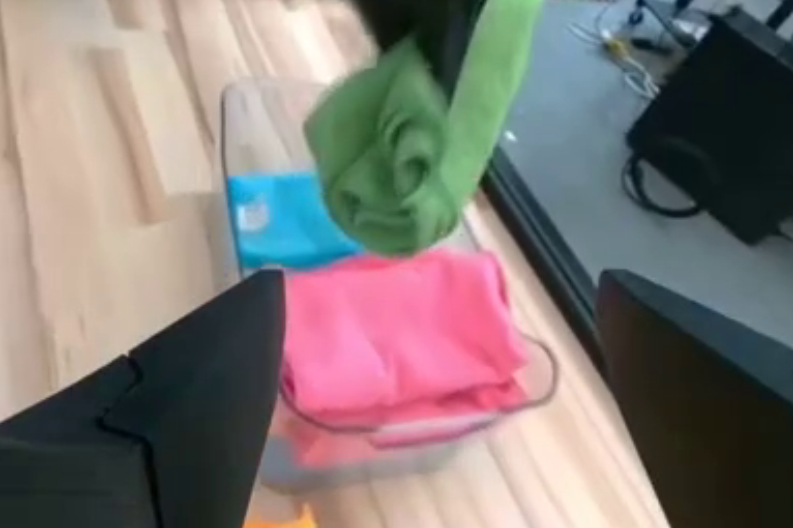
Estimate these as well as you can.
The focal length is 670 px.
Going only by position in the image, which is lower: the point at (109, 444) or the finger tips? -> The point at (109, 444) is lower in the image.
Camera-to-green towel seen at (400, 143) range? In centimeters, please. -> Its depth is about 27.8 centimeters.
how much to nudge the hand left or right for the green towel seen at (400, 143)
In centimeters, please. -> From here, 0.5 centimeters to the left.
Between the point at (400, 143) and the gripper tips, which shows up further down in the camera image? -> The gripper tips are further down in the camera image.
